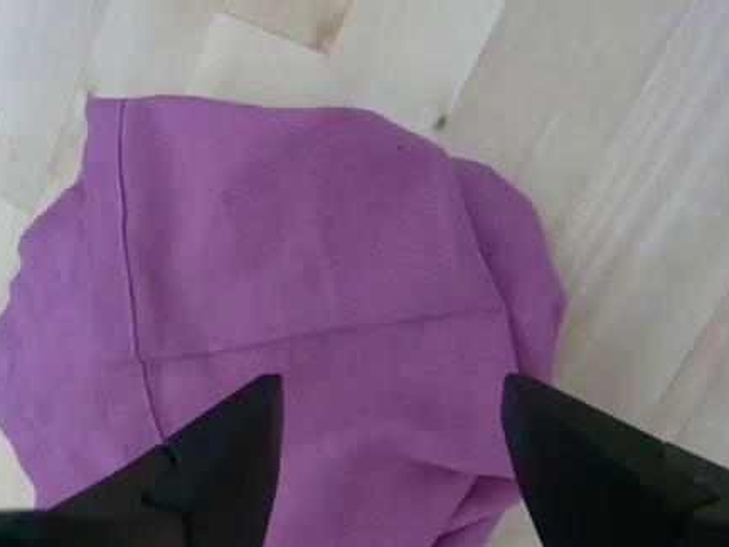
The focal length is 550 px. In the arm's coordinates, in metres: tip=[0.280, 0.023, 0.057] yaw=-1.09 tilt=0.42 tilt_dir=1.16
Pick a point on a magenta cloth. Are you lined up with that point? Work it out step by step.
Magenta cloth: at (266, 241)
Going straight down, the gripper lands at: (429, 370)
Error right in the image ≈ -0.045 m
Error up in the image ≈ 0.037 m
Image right, in the arm's axes = (cos(yaw), sin(yaw)) = (cos(-1.09), sin(-1.09)) = (0.462, -0.887)
Image up, in the arm's axes = (-sin(yaw), cos(yaw)) = (0.887, 0.462)
Move = error right × image right + error up × image up = -0.045 × (0.462, -0.887) + 0.037 × (0.887, 0.462) = (0.012, 0.057) m
New position = tip + move = (0.280, 0.023) + (0.012, 0.057) = (0.292, 0.080) m
Length of the move = √(0.012² + 0.057²) = 0.058 m
Lined up (within 0.02 m)? 0.058 ≥ 0.02, so no
